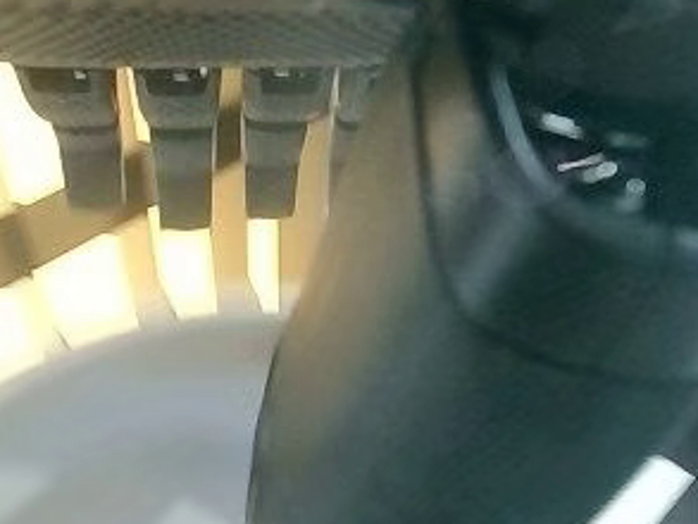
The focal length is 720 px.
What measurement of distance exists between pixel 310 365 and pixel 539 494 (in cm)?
2.3

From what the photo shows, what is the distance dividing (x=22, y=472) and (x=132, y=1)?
0.096m

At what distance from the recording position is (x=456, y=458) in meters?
0.062

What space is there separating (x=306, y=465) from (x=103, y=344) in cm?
5.3

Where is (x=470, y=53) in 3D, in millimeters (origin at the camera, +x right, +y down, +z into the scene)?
(8, -14, 51)

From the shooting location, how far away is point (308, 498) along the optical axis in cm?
8.0

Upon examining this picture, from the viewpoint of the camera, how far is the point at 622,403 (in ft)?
0.181

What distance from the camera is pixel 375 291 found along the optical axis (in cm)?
5.9

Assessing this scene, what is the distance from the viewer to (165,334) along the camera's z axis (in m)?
0.116

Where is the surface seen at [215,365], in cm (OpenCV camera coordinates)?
(-2.3, 1.8, 12.0)

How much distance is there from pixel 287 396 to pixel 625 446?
0.108 ft

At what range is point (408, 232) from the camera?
55 millimetres

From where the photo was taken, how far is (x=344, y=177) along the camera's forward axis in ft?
0.214

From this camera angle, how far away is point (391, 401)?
0.062 meters

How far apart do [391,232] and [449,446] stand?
0.062 ft

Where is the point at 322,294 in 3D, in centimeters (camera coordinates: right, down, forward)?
(-0.2, 0.3, 6.5)

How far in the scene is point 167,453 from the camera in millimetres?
125
